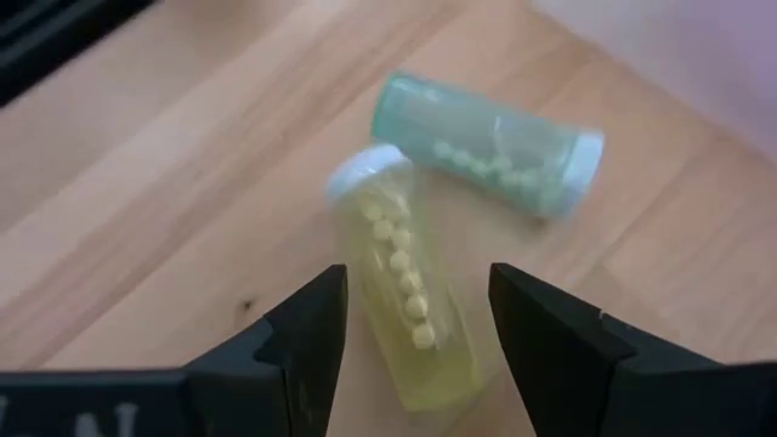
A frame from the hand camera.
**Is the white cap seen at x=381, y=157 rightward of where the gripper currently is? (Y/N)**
N

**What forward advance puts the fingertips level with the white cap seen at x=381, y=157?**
0.02 m

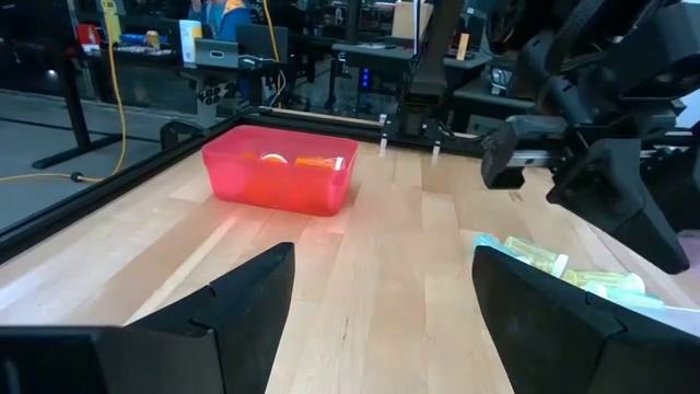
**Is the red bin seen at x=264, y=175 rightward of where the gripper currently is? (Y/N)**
N

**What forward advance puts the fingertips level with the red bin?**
0.31 m

